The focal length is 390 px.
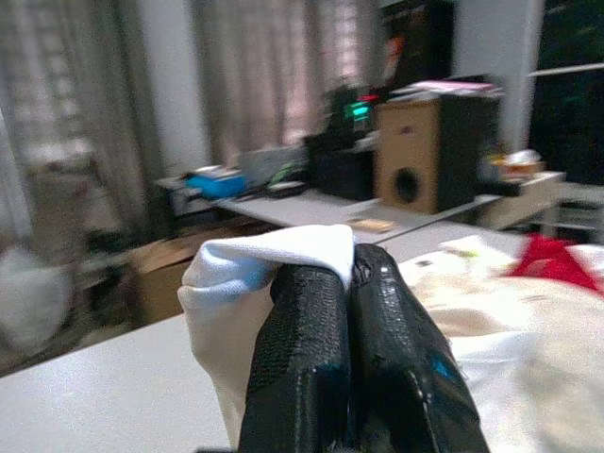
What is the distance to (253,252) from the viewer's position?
0.082 meters

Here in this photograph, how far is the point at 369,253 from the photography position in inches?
3.19

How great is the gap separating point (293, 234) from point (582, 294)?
50.7 cm

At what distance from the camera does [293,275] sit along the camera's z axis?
7.5 cm

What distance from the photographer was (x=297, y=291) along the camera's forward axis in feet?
0.226

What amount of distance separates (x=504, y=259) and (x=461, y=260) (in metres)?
0.082

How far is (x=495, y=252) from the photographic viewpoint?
0.800 metres

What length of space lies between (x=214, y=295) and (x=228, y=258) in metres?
0.011

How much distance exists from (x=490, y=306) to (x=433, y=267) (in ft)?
1.260

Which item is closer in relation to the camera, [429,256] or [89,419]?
[89,419]

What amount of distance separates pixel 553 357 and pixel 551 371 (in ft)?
0.054

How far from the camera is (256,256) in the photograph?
82 millimetres

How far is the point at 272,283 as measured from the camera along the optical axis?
84 mm

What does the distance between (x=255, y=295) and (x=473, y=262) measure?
0.751 m

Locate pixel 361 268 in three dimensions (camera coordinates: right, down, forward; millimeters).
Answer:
(11, 8, 78)

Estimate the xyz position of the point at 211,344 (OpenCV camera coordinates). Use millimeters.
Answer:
(-24, 30, 99)

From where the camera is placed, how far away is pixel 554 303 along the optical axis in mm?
435

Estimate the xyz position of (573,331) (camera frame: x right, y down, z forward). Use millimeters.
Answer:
(265, 101, 379)

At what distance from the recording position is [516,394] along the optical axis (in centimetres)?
32.5
